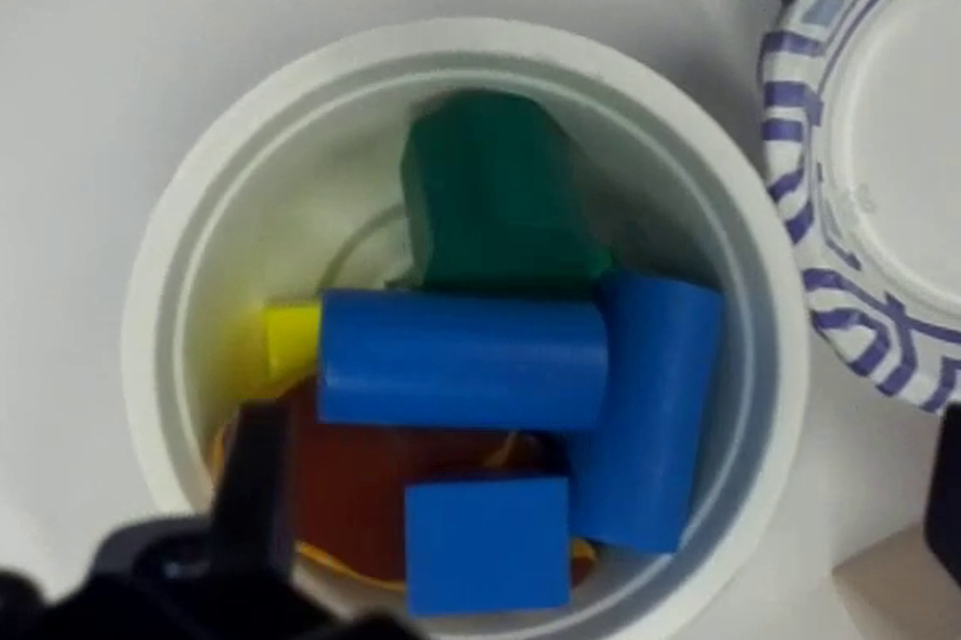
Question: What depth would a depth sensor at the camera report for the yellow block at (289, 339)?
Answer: Roughly 30 centimetres from the viewpoint.

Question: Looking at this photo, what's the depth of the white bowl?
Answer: 30 centimetres or so.

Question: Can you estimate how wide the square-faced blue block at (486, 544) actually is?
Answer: 4 centimetres wide.

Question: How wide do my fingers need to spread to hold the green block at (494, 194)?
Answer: About 4 centimetres across.

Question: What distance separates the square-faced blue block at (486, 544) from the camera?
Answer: 27 centimetres.

